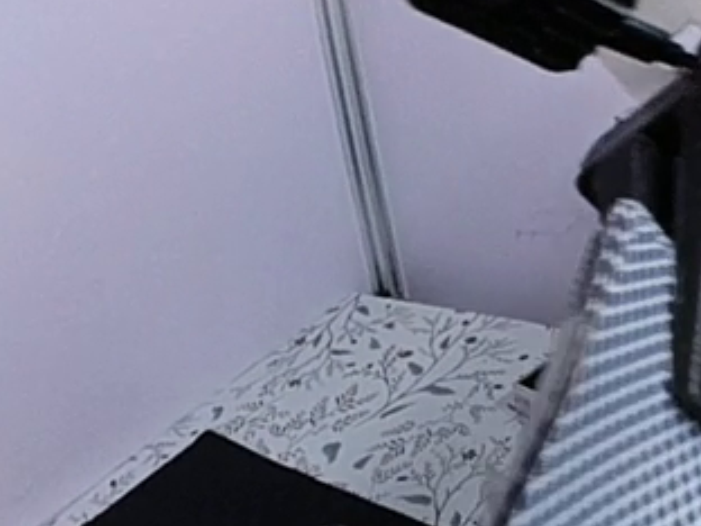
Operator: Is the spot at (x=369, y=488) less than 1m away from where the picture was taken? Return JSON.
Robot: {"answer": true}
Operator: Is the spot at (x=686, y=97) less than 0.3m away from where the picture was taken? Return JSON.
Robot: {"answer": true}
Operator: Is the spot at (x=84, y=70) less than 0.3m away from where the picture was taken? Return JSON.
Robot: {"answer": false}
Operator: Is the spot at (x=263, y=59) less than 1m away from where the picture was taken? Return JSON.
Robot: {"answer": true}
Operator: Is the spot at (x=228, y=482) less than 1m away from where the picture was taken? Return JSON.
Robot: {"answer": true}
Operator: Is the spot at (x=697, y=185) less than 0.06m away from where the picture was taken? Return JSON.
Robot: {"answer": false}
